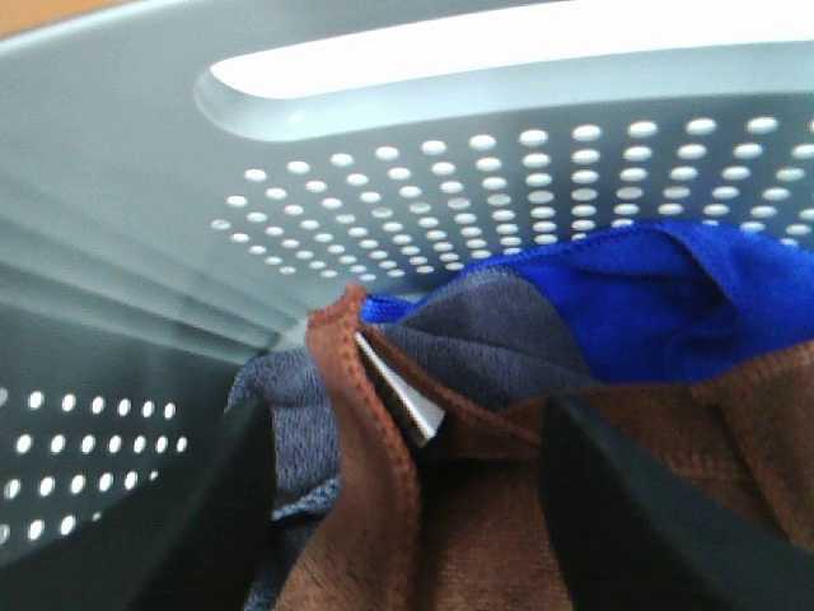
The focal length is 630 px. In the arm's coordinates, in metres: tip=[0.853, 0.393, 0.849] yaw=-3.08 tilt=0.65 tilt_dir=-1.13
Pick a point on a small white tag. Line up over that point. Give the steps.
Small white tag: at (405, 399)
Where the gripper would land: (414, 442)
Offset right in the picture: about -0.002 m
Offset up in the picture: about 0.009 m
Picture right, in the arm's axes = (cos(yaw), sin(yaw)) = (cos(-3.08), sin(-3.08)) = (-0.998, -0.062)
Picture up, in the arm's axes = (-sin(yaw), cos(yaw)) = (0.062, -0.998)
Move = offset right * picture right + offset up * picture up = -0.002 * (-0.998, -0.062) + 0.009 * (0.062, -0.998) = (0.003, -0.009) m
New position = tip + move = (0.853, 0.393) + (0.003, -0.009) = (0.856, 0.384) m
Length of the move = sqrt(0.003^2 + (-0.009)^2) = 0.009 m
Lined up to begin with (within 0.02 m)? 0.009 < 0.02, so yes
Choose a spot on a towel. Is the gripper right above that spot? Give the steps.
Towel: at (370, 511)
Where the gripper would land: (414, 442)
Offset right in the picture: about -0.011 m
Offset up in the picture: about -0.013 m
Picture right, in the arm's axes = (cos(yaw), sin(yaw)) = (cos(-3.08), sin(-3.08)) = (-0.998, -0.062)
Picture up, in the arm's axes = (-sin(yaw), cos(yaw)) = (0.062, -0.998)
Move = offset right * picture right + offset up * picture up = -0.011 * (-0.998, -0.062) + (-0.013) * (0.062, -0.998) = (0.010, 0.014) m
New position = tip + move = (0.853, 0.393) + (0.010, 0.014) = (0.863, 0.407) m
Length of the move = sqrt(0.010^2 + 0.014^2) = 0.017 m
Lined up (within 0.02 m)? 0.017 < 0.02, so yes
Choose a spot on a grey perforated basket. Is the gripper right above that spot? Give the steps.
Grey perforated basket: at (129, 191)
Where the gripper would land: (414, 442)
Offset right in the picture: about -0.064 m
Offset up in the picture: about 0.055 m
Picture right, in the arm's axes = (cos(yaw), sin(yaw)) = (cos(-3.08), sin(-3.08)) = (-0.998, -0.062)
Picture up, in the arm's axes = (-sin(yaw), cos(yaw)) = (0.062, -0.998)
Move = offset right * picture right + offset up * picture up = -0.064 * (-0.998, -0.062) + 0.055 * (0.062, -0.998) = (0.067, -0.051) m
New position = tip + move = (0.853, 0.393) + (0.067, -0.051) = (0.920, 0.342) m
Length of the move = sqrt(0.067^2 + (-0.051)^2) = 0.084 m
Lined up (within 0.02 m)? 0.084 >= 0.02, so no
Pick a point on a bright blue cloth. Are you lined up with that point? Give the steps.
Bright blue cloth: at (662, 287)
Where the gripper would land: (414, 442)
Offset right in the picture: about 0.058 m
Offset up in the picture: about 0.043 m
Picture right, in the arm's axes = (cos(yaw), sin(yaw)) = (cos(-3.08), sin(-3.08)) = (-0.998, -0.062)
Picture up, in the arm's axes = (-sin(yaw), cos(yaw)) = (0.062, -0.998)
Move = offset right * picture right + offset up * picture up = 0.058 * (-0.998, -0.062) + 0.043 * (0.062, -0.998) = (-0.055, -0.047) m
New position = tip + move = (0.853, 0.393) + (-0.055, -0.047) = (0.798, 0.346) m
Length of the move = sqrt((-0.055)^2 + (-0.047)^2) = 0.072 m
Lined up (within 0.02 m)? 0.072 >= 0.02, so no
